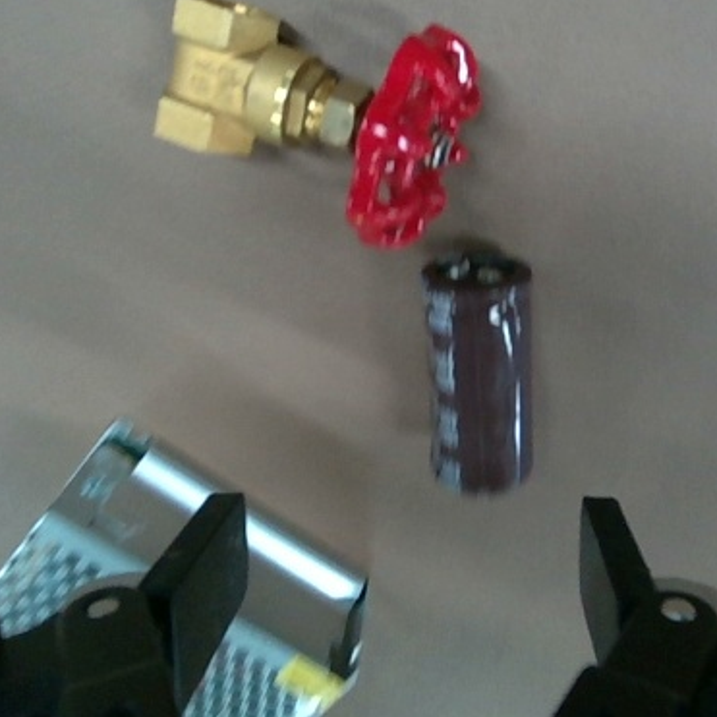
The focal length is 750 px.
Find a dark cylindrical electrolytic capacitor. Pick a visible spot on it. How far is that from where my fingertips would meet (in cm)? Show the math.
Where the fingertips would meet: at (411, 552), depth: about 16.4 cm
Dark cylindrical electrolytic capacitor: at (476, 372), depth: about 19.3 cm
Forward = object depth - fingertip depth = 19.3 - 16.4 = 2.9 cm
Right of the fingertips: about 1.5 cm
Down from the fingertips: about -3.6 cm
Distance = sqrt(forward^2 + right^2 + down^2) = sqrt(2.9^2 + 1.5^2 + (-3.6)^2) = 4.9 cm
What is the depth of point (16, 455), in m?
0.231
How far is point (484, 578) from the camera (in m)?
0.249
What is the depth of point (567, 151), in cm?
20.0
